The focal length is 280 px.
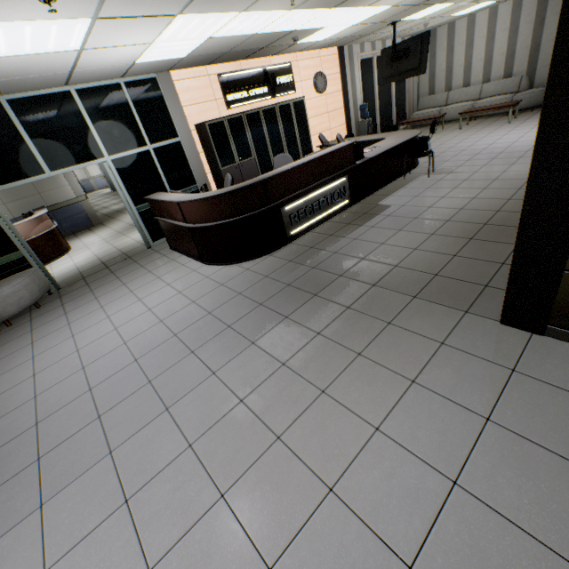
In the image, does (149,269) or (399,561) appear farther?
(149,269)

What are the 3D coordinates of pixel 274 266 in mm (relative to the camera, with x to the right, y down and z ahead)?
(-161, -287, 4477)

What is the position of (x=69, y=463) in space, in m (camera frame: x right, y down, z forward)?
(-1.76, 1.47, 2.33)

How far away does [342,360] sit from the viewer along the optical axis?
2.56 meters

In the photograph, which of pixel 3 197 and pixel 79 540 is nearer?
pixel 79 540

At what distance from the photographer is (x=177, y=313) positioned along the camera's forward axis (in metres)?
3.96

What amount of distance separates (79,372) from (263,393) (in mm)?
2398

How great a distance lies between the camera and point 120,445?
7.73ft

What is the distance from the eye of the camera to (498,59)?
10.2 m

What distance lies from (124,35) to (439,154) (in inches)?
301

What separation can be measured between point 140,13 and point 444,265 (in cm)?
457

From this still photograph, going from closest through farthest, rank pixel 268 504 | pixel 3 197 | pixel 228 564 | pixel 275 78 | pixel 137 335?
pixel 228 564
pixel 268 504
pixel 137 335
pixel 275 78
pixel 3 197

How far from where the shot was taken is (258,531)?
5.41 ft

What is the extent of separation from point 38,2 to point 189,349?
3477 mm

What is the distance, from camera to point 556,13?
878 cm

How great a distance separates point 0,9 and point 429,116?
40.2 feet

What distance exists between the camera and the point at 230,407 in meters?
2.42

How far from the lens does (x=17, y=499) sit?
85.5 inches

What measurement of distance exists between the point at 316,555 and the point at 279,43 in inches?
332

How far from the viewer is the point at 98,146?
18.9 feet

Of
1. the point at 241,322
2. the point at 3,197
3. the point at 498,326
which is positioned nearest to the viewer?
the point at 498,326

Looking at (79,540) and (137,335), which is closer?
(79,540)

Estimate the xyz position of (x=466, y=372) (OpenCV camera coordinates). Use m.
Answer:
(1.39, 0.68, 2.18)
